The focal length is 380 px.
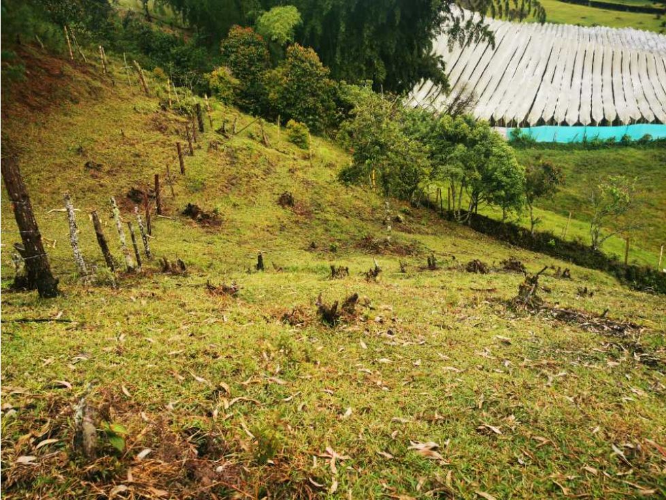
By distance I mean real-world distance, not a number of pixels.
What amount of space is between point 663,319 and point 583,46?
2237 inches

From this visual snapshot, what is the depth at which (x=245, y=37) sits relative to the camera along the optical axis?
102ft

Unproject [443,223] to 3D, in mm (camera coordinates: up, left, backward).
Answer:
(1836, -7773, -26766)

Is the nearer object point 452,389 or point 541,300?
point 452,389

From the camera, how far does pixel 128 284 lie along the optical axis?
9.72 m

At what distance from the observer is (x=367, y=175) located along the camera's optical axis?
20.8 meters

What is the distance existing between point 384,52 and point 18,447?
134 feet

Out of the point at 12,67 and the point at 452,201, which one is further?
the point at 452,201

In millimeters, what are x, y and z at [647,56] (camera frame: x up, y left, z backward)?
(25297, -41169, -49906)

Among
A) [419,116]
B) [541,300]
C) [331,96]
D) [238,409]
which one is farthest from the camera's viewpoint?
[331,96]

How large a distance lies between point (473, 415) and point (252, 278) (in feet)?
26.9

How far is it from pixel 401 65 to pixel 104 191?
32632 millimetres

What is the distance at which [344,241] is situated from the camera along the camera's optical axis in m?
19.8

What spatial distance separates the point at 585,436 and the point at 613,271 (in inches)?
967

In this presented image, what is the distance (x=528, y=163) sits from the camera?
32375 mm

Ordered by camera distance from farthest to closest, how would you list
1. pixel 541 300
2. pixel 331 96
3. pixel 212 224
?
pixel 331 96 → pixel 212 224 → pixel 541 300

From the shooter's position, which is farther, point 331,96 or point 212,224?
point 331,96

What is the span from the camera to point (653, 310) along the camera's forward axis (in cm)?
1170

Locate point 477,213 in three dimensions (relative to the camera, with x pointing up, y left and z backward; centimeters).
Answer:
(277, -1097, -2905)

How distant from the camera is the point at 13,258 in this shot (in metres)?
8.71

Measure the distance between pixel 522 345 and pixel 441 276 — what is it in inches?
286

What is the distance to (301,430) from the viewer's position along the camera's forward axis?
4352mm

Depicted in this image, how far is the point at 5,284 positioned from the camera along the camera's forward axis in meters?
8.84
